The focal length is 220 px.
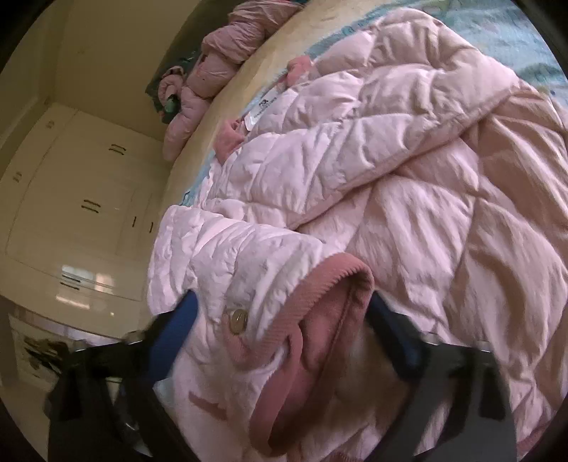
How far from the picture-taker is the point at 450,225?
9.5 cm

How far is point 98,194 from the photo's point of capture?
1673 mm

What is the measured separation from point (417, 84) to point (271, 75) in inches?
19.80

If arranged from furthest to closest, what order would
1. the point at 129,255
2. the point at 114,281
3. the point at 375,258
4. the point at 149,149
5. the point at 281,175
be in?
the point at 149,149
the point at 129,255
the point at 114,281
the point at 281,175
the point at 375,258

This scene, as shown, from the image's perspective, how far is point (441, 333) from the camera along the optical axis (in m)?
0.080

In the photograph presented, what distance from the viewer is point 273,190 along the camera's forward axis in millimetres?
182

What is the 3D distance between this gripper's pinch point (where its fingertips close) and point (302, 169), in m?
0.095

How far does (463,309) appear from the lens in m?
0.075

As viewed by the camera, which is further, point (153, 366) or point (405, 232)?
point (405, 232)

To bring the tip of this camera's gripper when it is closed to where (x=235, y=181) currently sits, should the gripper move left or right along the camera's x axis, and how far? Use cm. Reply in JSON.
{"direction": "left", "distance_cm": 5.5}

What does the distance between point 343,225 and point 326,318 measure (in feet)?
0.249

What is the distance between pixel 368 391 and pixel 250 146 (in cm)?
25.4

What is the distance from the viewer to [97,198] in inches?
65.29

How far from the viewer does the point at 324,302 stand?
10.2 centimetres

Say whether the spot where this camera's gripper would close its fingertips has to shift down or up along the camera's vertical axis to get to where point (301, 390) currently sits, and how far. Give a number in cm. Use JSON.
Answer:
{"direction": "down", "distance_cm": 5.3}

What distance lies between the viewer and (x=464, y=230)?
0.288ft

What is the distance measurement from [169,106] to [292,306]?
1639mm

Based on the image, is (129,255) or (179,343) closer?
(179,343)

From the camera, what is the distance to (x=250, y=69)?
0.734 meters

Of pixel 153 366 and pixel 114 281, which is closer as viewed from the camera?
pixel 153 366

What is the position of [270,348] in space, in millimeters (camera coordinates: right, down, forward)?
(-5, 51, 87)

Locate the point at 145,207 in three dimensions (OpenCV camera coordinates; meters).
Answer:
(-1.513, -0.287, 2.066)

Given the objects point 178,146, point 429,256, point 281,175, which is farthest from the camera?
point 178,146

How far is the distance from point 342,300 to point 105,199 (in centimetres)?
253.4

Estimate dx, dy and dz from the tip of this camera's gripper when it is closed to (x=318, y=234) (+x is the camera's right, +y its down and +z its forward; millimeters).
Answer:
(28, -36, 42)

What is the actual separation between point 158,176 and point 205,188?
2376 millimetres

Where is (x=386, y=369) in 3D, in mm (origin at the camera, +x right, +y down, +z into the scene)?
(56, 73, 91)
